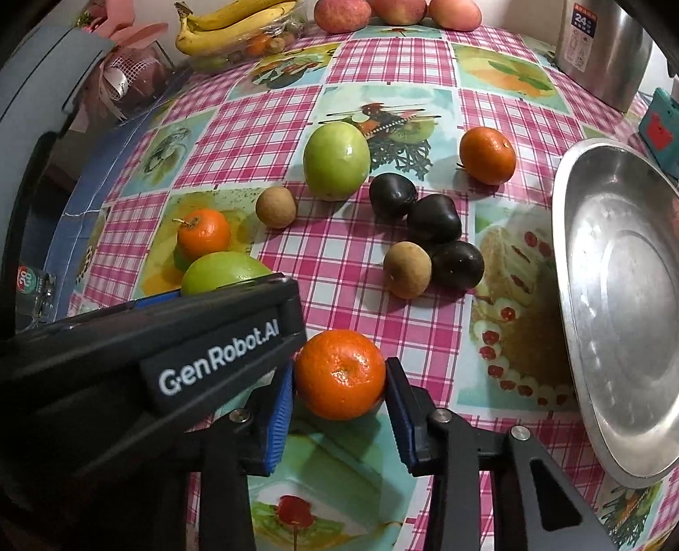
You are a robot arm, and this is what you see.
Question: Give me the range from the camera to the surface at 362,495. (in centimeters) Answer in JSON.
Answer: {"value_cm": 10.1}

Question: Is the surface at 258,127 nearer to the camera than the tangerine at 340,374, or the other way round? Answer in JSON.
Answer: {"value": "tangerine at 340,374"}

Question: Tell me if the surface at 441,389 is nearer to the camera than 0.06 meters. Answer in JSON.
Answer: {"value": false}

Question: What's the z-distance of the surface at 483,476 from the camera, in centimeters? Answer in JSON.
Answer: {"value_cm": 9.3}

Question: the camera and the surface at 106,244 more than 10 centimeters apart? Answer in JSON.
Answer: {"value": true}

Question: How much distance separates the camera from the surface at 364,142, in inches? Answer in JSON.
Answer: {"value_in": 5.6}

